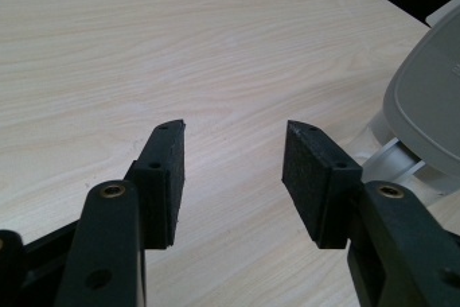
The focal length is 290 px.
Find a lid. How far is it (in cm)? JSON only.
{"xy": [448, 105], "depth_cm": 15.0}
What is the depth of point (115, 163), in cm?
23.1
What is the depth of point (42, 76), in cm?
27.0
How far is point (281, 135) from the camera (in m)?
0.291
